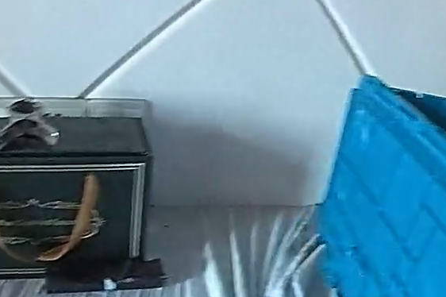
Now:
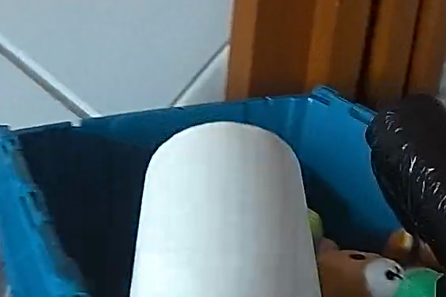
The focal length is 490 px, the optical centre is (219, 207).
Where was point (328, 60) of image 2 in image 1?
out of view
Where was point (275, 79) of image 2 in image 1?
out of view
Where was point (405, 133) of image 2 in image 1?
moved
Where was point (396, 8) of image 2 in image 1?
out of view
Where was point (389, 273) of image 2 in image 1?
out of view
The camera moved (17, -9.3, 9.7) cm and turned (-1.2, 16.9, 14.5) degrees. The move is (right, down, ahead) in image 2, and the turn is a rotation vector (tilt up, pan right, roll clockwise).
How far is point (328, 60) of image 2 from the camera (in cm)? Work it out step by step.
Same point in image 1: out of view, so can't triangulate
Depth ~ 70.6 cm
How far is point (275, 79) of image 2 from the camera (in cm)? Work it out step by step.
Same point in image 1: out of view, so can't triangulate
Depth ~ 71.3 cm
